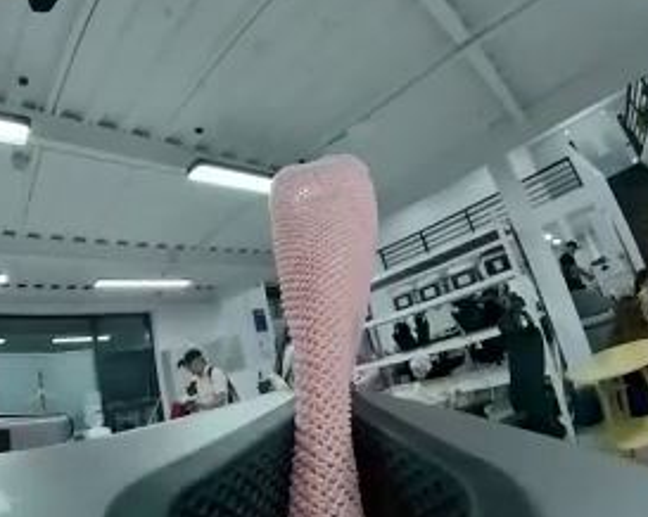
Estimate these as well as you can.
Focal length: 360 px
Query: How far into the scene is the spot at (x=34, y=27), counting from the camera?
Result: Approximately 123 centimetres.
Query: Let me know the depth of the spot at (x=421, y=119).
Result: I'd say 288 centimetres.
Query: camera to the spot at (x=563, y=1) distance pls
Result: Depth: 176 centimetres.
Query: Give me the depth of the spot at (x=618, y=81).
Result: The depth is 237 centimetres.
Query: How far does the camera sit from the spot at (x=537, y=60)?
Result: Looks like 233 centimetres.
